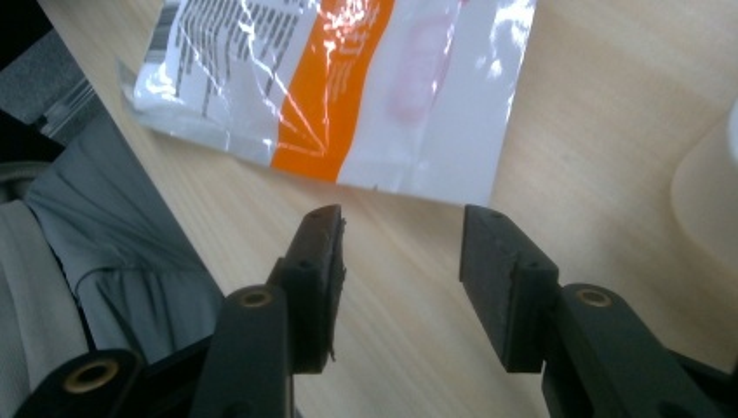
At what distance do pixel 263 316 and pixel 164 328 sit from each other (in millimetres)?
220

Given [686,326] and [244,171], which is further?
[244,171]

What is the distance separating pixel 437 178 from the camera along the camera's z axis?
142mm

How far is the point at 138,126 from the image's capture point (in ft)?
0.70

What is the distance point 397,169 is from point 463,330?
64 millimetres

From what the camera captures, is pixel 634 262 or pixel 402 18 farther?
pixel 402 18

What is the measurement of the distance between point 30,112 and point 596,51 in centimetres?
132.6

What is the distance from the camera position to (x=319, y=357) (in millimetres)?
74

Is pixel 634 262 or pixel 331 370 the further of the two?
pixel 331 370

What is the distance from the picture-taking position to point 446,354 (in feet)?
0.45

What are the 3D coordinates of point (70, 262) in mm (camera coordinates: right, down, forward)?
(-188, 34, 237)

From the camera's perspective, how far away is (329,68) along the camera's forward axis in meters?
0.16

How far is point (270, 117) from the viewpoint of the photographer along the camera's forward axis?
0.17 meters

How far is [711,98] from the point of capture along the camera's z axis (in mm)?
132

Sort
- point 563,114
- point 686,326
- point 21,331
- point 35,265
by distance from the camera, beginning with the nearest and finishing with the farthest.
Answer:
point 686,326 < point 563,114 < point 21,331 < point 35,265

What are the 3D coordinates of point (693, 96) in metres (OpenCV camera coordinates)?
(0.116, -0.040, 0.134)

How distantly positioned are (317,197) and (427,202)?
4.9 cm

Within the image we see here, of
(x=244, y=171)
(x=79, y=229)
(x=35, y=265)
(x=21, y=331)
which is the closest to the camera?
(x=244, y=171)

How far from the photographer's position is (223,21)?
0.17m

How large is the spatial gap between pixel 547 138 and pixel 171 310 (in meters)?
0.25

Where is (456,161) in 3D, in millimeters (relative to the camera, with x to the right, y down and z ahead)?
(33, -18, 140)

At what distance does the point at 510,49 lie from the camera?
13.7 centimetres

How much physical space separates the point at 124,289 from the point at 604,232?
266mm
